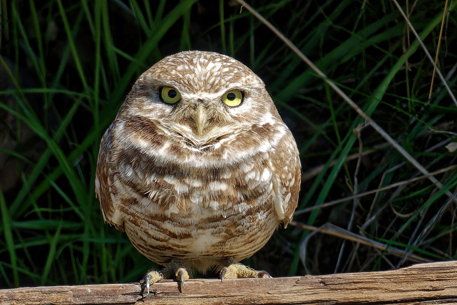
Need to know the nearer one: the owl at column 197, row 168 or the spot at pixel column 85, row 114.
Should be the owl at column 197, row 168.
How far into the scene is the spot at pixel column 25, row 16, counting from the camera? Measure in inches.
It's 23.7 inches away.
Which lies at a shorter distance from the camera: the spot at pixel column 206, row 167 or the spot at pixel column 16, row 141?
The spot at pixel column 206, row 167, I think.
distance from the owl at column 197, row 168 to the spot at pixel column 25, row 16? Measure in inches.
Just about 11.9 inches.
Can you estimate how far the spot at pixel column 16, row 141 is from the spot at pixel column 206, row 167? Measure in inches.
10.1 inches or so.
